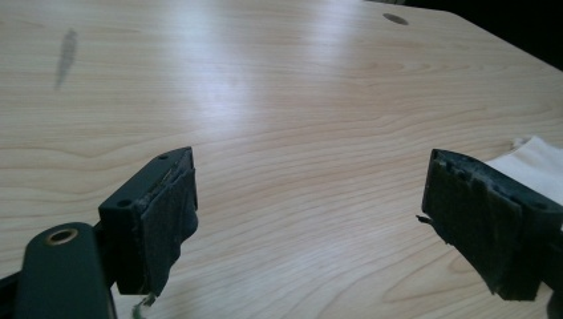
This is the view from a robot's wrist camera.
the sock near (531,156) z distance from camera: 25.8 centimeters
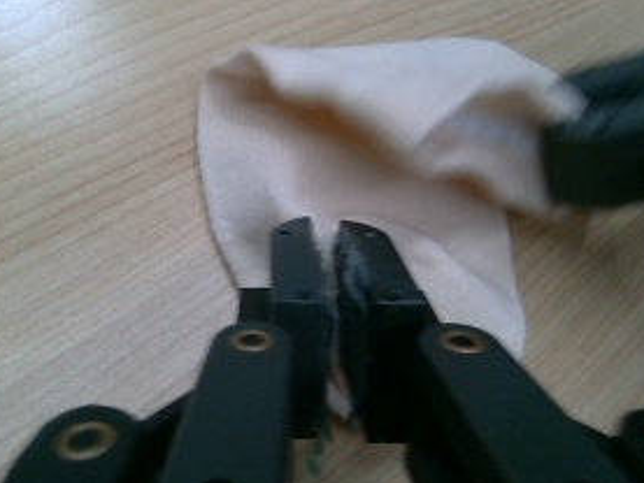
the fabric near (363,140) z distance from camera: 12.3 centimeters
